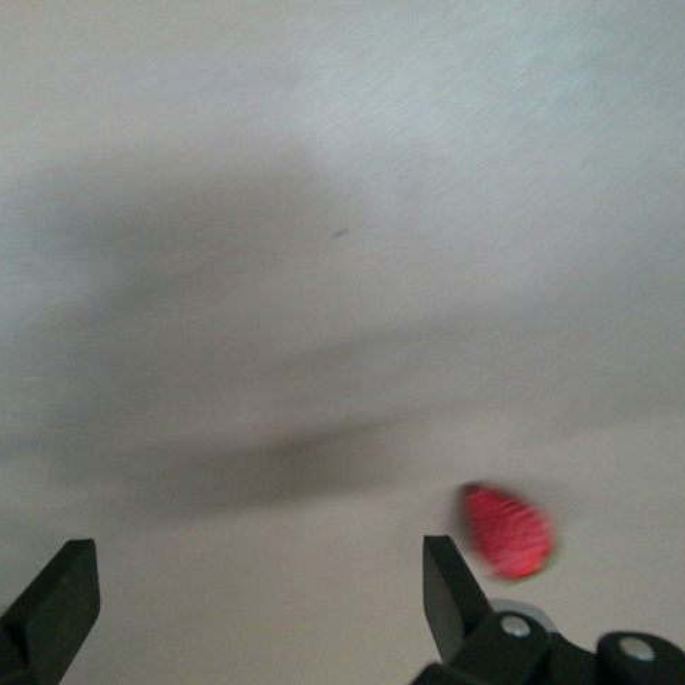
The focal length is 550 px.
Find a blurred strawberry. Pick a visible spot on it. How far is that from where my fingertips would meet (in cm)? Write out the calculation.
Where the fingertips would meet: pixel (261, 545), depth ≈ 16.4 cm
Blurred strawberry: pixel (507, 531), depth ≈ 20.5 cm
Forward = object depth - fingertip depth = 20.5 - 16.4 = 4.1 cm
Right of the fingertips ≈ 8.9 cm
Down from the fingertips ≈ 1.0 cm
Total distance = √(forward² + right² + down²) = √(4.1² + 8.9² + 1.0²) = 9.8 cm
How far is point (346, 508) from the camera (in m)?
0.223
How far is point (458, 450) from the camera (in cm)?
21.5
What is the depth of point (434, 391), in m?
0.207
